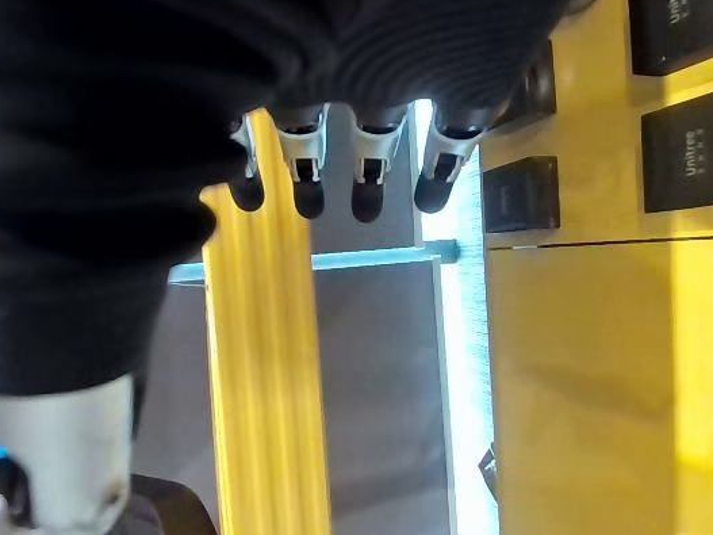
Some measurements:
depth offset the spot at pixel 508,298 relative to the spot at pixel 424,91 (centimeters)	61.8
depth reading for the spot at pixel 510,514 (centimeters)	76.3
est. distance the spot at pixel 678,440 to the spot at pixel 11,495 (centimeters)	61.1
